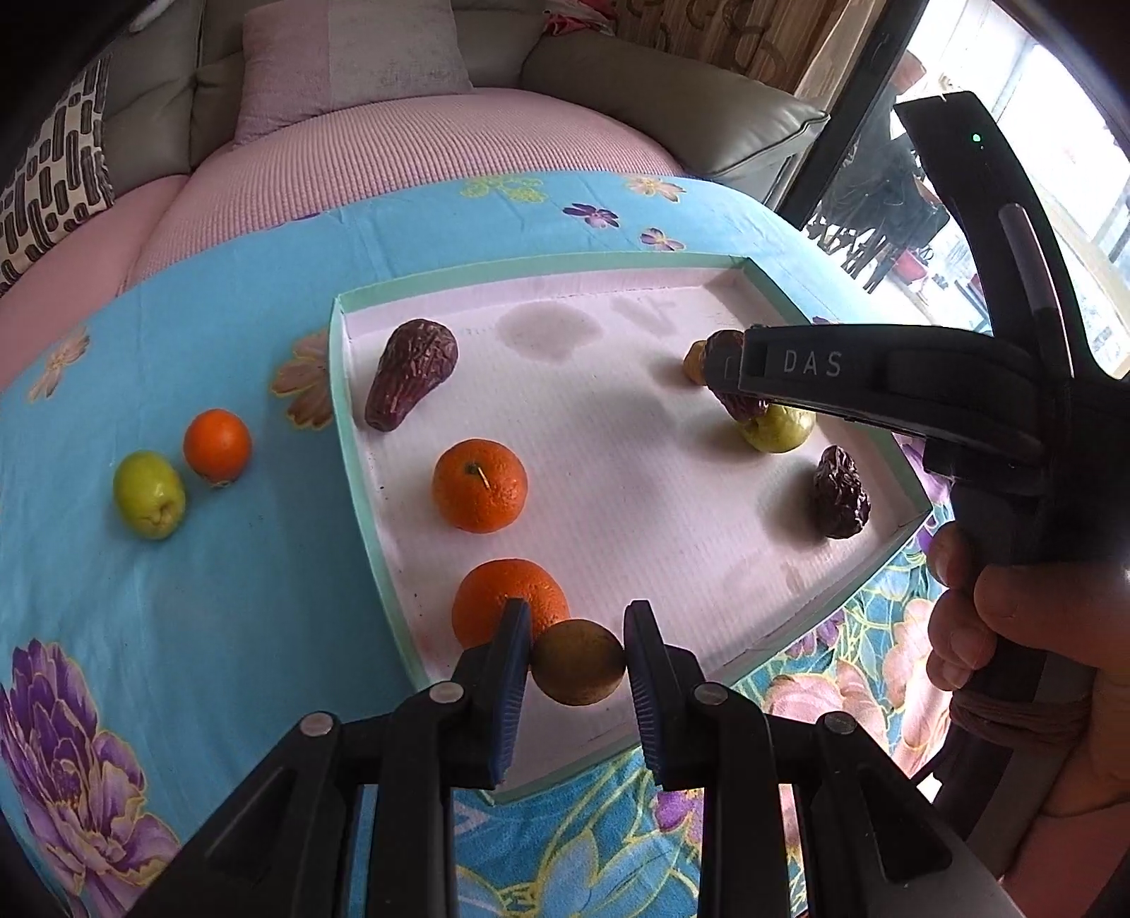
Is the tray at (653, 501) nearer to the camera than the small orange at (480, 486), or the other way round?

The small orange.

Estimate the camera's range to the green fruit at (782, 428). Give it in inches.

Approx. 7.9 in.

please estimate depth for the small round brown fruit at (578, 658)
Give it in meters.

Approx. 0.108 m.

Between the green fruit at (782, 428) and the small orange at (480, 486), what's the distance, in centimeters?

Approx. 15.1 cm.

